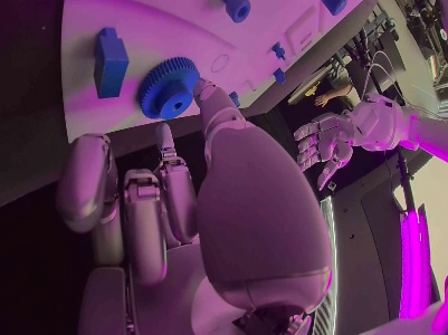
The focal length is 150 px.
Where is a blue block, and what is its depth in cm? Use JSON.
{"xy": [111, 61], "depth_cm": 5.3}
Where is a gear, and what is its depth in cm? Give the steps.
Position in the image: (170, 88)
Opposite edges: (144, 114), (194, 64)
Size in pixels = sqrt((194 - 144)^2 + (114 - 64)^2) = 71 px
Actual size: about 5.5 cm
Distance from the camera = focal length * actual size / size in pixels = 150 * 5.5 / 71 = 11.6 cm
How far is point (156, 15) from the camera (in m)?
0.07
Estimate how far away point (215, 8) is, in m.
0.07
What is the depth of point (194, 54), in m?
0.12
